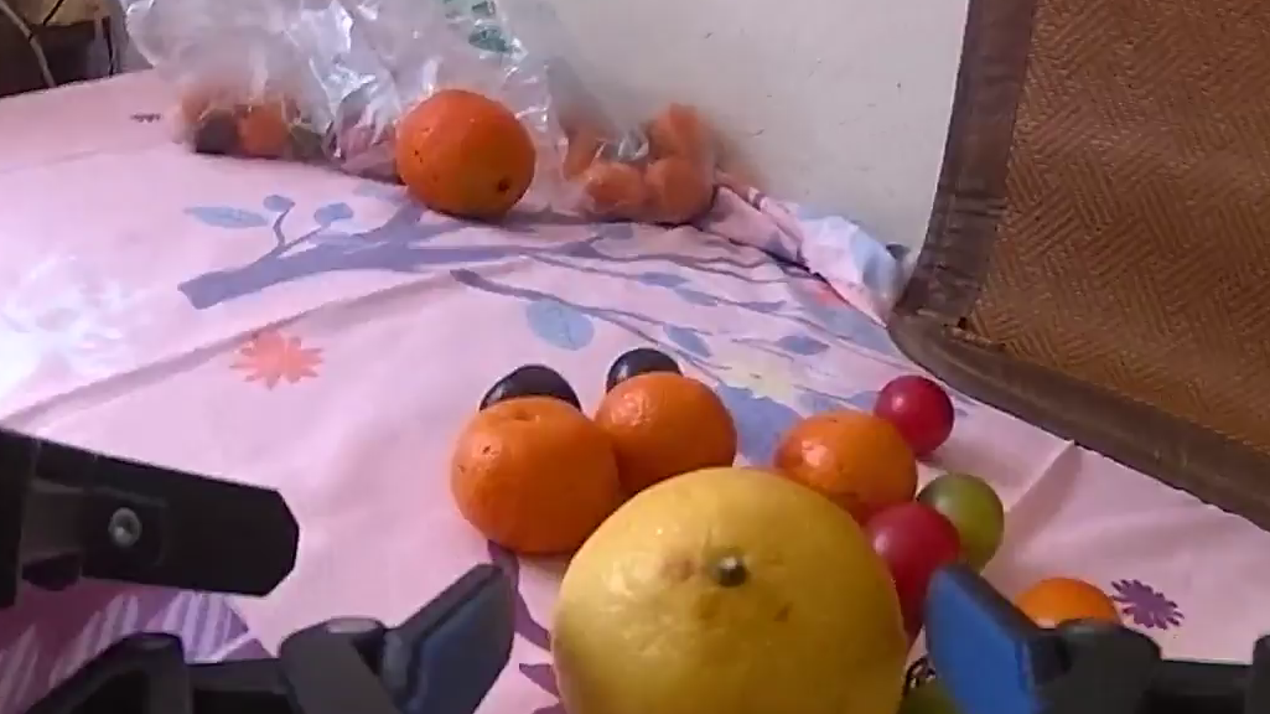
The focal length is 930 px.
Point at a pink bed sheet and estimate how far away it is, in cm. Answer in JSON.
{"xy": [300, 331], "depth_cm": 29.6}
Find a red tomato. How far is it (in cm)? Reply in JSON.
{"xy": [912, 538], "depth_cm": 21.8}
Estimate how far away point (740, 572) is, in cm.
13.0
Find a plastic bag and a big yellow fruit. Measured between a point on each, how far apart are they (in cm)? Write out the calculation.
Plastic bag: pixel (300, 40), depth: about 48.8 cm
Big yellow fruit: pixel (726, 639), depth: about 12.5 cm
Gap in the image plane: about 33.8 cm
Depth gap = 48.8 - 12.5 = 36.3 cm
Straight-line distance = sqrt(gap in the image plane^2 + depth gap^2) = sqrt(33.8^2 + 36.3^2) = 49.6 cm
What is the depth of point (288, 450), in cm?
23.6
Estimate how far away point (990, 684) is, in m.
0.10
